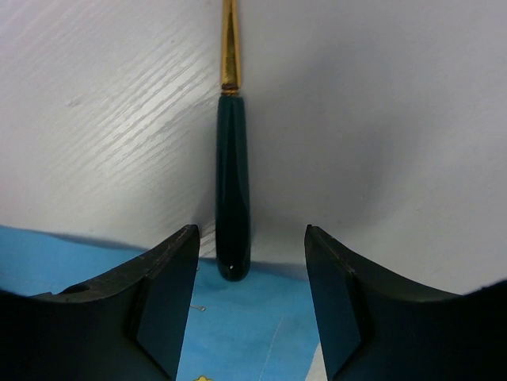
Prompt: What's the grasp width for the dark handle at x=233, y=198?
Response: 1.4 cm

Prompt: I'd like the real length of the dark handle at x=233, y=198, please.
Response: 8.4 cm

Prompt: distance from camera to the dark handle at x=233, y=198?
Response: 13.7 cm

